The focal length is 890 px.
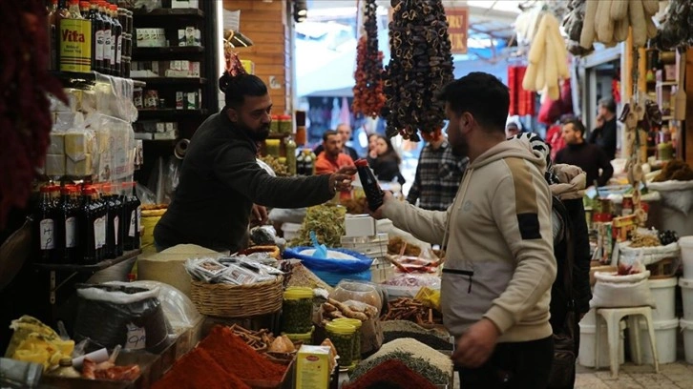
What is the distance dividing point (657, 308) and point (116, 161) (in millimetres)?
4977

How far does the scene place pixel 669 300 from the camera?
24.1ft

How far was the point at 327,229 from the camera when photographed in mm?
6320

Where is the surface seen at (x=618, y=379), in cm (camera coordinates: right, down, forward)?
(209, 143, 686)

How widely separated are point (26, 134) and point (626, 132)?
288 inches

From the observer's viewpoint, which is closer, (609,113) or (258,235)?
(258,235)

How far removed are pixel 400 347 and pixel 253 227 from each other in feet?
8.80

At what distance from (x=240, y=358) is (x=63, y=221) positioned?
84 centimetres

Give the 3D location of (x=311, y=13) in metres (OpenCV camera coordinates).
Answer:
(-0.59, -3.04, 14.98)

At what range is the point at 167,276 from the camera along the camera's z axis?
4152 millimetres

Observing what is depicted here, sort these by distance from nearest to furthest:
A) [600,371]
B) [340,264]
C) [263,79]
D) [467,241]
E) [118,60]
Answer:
[467,241] < [118,60] < [340,264] < [600,371] < [263,79]

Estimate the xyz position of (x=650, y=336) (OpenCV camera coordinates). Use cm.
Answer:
(241, 112, 707)

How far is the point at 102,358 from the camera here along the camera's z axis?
2.97 m

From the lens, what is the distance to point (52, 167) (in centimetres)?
347

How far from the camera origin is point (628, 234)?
7.67 meters

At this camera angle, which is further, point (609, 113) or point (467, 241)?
point (609, 113)

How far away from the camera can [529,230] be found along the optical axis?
2.90 m

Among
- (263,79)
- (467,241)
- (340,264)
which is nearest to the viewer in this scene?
(467,241)

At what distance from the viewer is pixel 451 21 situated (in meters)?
12.0

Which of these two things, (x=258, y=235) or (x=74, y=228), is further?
(x=258, y=235)

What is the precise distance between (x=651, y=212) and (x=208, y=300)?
5.84 meters

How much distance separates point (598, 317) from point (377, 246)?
2.35 meters

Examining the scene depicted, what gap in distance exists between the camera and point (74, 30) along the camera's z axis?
3453 millimetres
